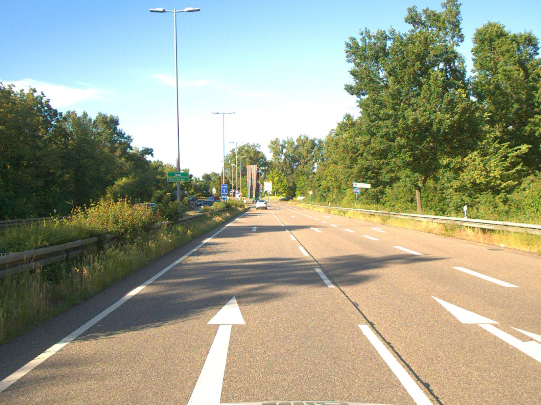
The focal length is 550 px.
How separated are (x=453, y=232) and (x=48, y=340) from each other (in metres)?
19.9

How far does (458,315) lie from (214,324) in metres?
3.28

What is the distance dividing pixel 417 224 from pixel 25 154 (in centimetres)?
2911

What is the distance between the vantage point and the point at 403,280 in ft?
34.5

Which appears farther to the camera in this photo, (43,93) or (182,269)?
(43,93)

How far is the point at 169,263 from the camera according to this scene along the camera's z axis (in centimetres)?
1317

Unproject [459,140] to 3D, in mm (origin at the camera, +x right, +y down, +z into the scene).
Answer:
(11183, -3484, 32209)

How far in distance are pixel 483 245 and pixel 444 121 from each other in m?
12.5

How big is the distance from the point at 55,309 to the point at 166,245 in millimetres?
8621

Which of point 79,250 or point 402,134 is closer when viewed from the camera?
point 79,250

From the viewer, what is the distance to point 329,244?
19166mm

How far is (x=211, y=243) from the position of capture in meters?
19.4

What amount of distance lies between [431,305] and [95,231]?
7084mm

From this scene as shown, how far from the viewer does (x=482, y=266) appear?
12.9 metres

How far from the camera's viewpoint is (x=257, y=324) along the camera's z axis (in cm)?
683

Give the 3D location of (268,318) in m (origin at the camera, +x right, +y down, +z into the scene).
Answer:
(-0.03, 1.45, 7.13)

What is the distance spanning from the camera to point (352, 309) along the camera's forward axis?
776 centimetres

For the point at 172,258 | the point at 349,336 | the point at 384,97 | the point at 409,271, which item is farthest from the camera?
the point at 384,97

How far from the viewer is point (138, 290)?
30.5ft

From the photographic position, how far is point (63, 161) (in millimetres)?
48673

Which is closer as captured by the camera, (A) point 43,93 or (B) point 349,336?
(B) point 349,336

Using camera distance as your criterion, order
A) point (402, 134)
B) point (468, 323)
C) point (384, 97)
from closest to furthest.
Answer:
point (468, 323) → point (384, 97) → point (402, 134)

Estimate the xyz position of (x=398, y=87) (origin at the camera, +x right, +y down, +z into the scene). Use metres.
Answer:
(7.17, -6.18, 30.52)
